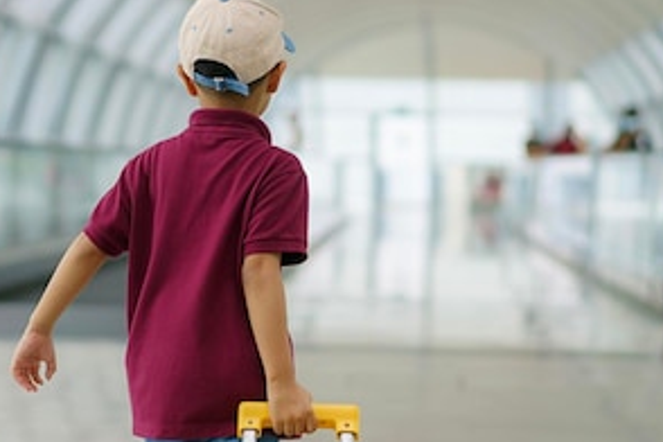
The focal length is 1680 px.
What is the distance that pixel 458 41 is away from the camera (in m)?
55.1

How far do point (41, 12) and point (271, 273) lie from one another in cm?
2261

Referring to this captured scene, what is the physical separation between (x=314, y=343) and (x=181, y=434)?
992 centimetres

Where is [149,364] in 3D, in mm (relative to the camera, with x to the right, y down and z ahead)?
(-384, 303, 3550)

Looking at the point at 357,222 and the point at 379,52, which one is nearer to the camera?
the point at 357,222

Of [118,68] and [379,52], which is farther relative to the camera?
[379,52]

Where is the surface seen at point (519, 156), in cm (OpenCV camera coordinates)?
(613, -210, 5533)

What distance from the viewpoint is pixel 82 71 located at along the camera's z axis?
31.5 metres

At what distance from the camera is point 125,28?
3285cm

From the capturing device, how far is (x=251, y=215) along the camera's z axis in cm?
349

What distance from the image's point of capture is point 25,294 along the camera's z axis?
18.8 meters

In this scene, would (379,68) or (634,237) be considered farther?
(379,68)

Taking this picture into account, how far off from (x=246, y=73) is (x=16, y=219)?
1704 centimetres

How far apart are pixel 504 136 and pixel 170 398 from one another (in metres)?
52.8

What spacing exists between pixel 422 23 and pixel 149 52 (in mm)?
19262

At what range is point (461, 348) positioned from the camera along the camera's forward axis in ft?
43.4

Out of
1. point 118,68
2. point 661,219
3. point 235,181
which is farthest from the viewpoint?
point 118,68

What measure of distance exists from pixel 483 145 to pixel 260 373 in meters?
52.9

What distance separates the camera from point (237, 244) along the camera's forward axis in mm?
3546

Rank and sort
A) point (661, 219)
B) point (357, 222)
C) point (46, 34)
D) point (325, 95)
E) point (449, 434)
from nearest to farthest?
point (449, 434) → point (661, 219) → point (46, 34) → point (357, 222) → point (325, 95)

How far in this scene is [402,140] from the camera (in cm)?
5563

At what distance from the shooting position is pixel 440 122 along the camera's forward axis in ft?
182

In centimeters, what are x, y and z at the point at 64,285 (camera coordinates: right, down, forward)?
(-57, 14, 359)
